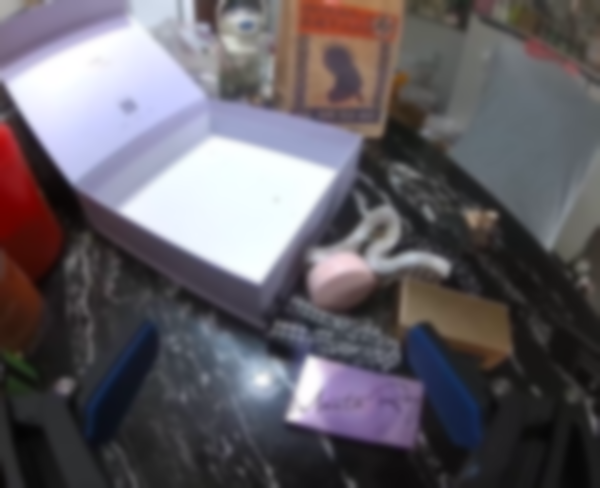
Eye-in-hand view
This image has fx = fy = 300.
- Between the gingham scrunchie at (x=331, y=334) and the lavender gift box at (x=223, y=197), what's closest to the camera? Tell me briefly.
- Closer: the gingham scrunchie
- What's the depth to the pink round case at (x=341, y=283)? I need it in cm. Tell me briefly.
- Estimated at 21.0 centimeters.
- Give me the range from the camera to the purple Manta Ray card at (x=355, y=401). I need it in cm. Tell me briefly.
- Its depth is about 17.8 centimeters.
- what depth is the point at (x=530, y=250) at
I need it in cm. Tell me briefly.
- The point at (x=530, y=250) sits about 30.1 centimeters away.
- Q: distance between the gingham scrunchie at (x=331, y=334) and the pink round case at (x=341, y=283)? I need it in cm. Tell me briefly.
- It comes to 3.7 centimeters.
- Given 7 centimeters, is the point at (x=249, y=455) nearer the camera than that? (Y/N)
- N
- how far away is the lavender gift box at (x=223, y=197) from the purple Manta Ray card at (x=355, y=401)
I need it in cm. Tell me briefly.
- Roughly 23.7 centimeters.
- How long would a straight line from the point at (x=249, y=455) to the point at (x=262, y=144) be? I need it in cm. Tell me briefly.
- Somewhere around 34.9 centimeters.
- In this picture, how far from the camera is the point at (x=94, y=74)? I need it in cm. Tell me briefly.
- It's roughly 25.6 centimeters from the lens.
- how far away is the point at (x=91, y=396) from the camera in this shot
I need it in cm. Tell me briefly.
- About 5.9 centimeters from the camera.
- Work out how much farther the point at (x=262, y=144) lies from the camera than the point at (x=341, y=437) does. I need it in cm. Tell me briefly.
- 21.2 centimeters farther.
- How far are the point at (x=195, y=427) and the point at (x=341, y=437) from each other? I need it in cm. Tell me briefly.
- ~9.8 centimeters
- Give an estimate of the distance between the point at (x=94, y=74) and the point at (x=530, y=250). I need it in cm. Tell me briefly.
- Around 58.3 centimeters.
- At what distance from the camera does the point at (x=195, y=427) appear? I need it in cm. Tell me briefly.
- The depth is 17.0 centimeters.
